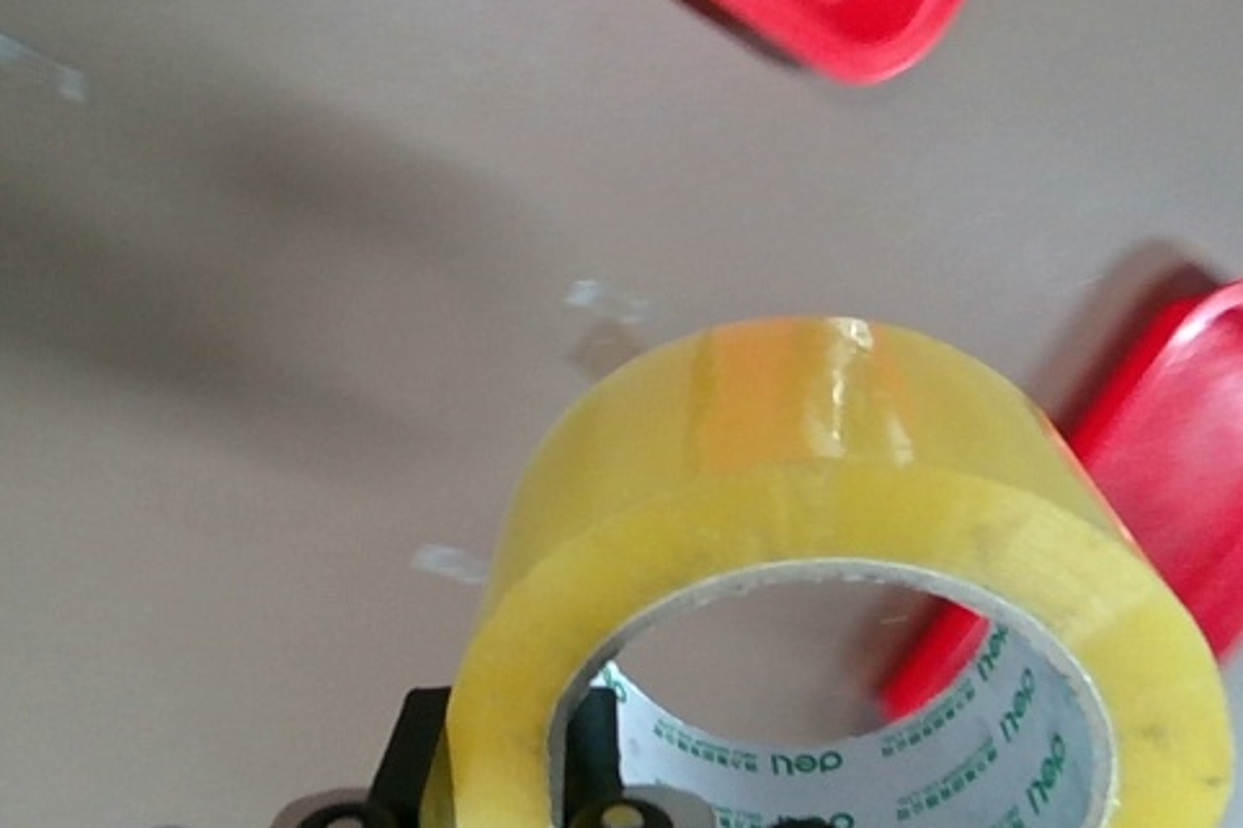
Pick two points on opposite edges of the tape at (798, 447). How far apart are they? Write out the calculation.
Actual span ≈ 9.3 cm
Edges: (479, 613), (1210, 661)
Span in pixels = √((1210 - 479)² + (661 - 613)²) = 733 px
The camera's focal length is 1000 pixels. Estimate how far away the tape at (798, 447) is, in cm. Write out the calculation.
Depth = focal length · actual span / span in pixels = 1000 · 9.3 / 733 = 12.7 cm
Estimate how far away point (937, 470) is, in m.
0.119
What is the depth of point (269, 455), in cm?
37.5
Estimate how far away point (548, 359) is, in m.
0.401
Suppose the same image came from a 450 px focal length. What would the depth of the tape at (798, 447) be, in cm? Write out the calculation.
Depth = focal length · actual span / span in pixels = 450 · 9.3 / 733 = 5.7 cm
